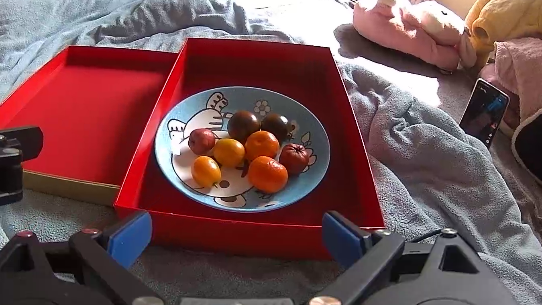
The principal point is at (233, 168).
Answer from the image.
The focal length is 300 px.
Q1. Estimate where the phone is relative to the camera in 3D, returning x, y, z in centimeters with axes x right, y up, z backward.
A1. (44.9, 6.7, -39.8)

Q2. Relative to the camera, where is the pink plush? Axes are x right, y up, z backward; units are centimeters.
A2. (53.5, 32.0, -68.1)

